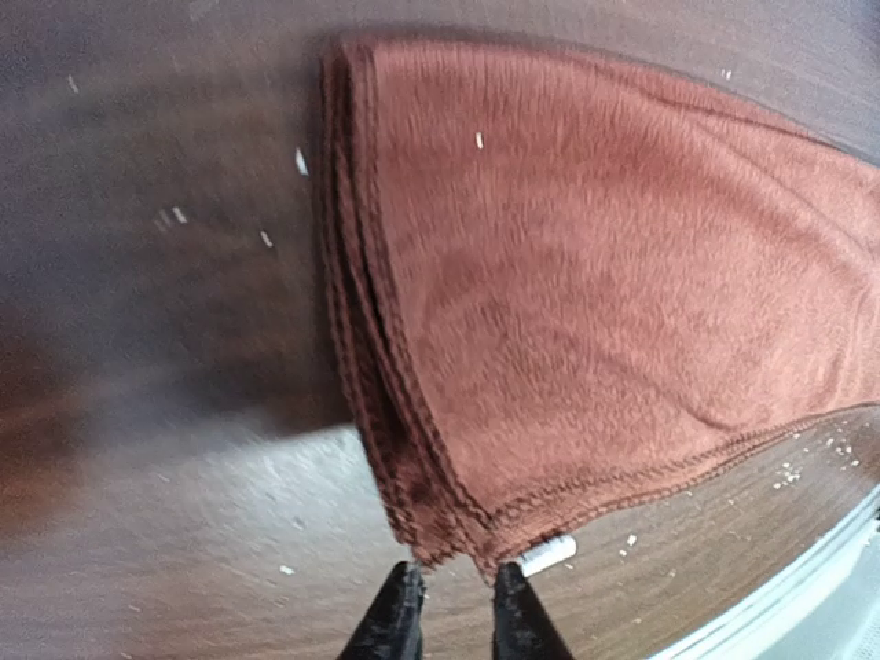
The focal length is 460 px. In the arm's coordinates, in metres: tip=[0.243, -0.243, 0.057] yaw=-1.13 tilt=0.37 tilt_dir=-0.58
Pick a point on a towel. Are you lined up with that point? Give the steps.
Towel: pixel (602, 274)
Spot straight below the gripper: (417, 503)
Gap right in the image ≈ 0.063 m
Gap up in the image ≈ 0.062 m
Image right, in the arm's axes = (cos(yaw), sin(yaw)) = (cos(-1.13), sin(-1.13)) = (0.427, -0.904)
Image up, in the arm's axes = (-sin(yaw), cos(yaw)) = (0.904, 0.427)
Move = gap right * image right + gap up * image up = 0.063 * (0.427, -0.904) + 0.062 * (0.904, 0.427) = (0.083, -0.030) m
New position = tip + move = (0.243, -0.243) + (0.083, -0.030) = (0.326, -0.273) m
Distance to move = sqrt(0.083^2 + (-0.030)^2) = 0.088 m
Lined up (within 0.02 m)? 0.088 >= 0.02, so no
